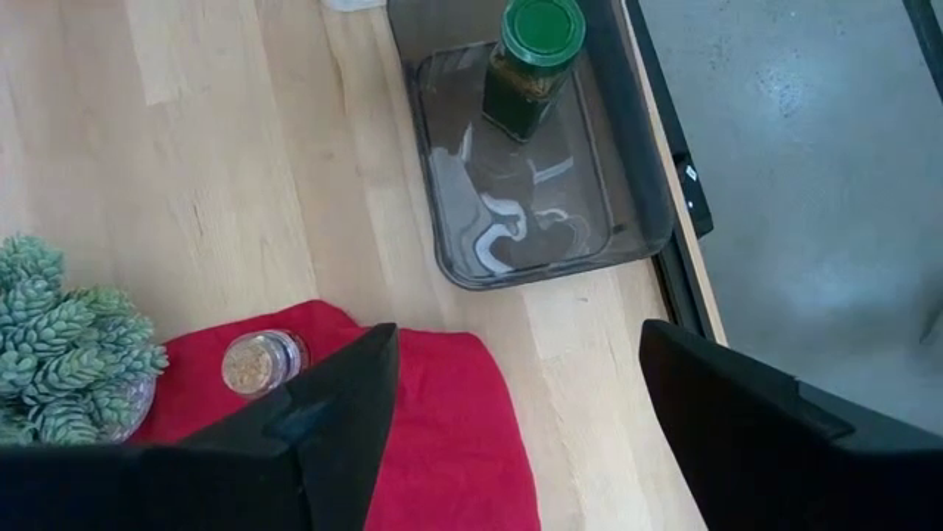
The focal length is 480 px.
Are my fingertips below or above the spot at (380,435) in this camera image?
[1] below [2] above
2
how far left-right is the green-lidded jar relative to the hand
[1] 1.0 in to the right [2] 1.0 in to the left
1
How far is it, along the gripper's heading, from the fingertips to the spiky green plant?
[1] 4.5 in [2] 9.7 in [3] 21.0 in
1
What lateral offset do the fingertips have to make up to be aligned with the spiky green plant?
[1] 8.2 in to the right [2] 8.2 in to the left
2
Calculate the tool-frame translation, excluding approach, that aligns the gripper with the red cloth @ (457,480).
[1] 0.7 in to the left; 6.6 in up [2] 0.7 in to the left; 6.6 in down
2
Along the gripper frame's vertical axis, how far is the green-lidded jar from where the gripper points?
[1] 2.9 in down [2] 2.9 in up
2
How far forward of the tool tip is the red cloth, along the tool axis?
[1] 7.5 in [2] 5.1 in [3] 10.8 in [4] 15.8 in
2
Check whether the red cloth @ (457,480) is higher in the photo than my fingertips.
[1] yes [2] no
2
